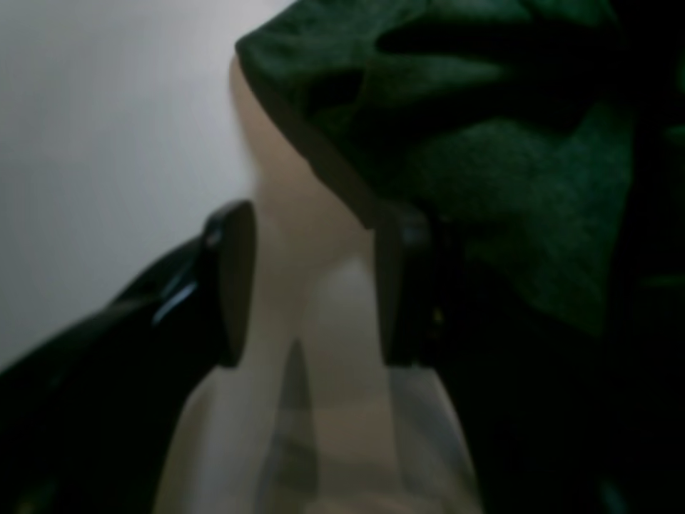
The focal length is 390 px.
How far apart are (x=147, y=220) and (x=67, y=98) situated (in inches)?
2.50

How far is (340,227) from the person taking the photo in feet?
0.468

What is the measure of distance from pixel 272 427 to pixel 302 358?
0.025 meters

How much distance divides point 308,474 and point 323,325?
5.0cm

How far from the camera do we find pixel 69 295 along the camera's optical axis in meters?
0.140

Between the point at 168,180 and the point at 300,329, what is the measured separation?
0.251ft

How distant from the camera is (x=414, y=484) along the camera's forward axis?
12.8cm

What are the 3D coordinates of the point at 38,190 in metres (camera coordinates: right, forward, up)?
(-0.119, 0.147, 0.026)

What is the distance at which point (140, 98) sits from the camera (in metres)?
0.152

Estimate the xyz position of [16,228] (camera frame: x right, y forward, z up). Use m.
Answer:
(-0.127, 0.144, 0.011)

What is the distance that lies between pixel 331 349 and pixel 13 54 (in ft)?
0.588

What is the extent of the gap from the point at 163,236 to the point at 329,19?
0.107 metres

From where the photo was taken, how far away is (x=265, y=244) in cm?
14.2

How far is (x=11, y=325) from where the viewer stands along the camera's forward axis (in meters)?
0.139

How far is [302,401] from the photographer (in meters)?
0.133

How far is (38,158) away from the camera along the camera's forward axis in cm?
14.9

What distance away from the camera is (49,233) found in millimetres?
144

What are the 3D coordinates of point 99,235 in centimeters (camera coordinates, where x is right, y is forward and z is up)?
(-9.3, 14.3, 0.8)
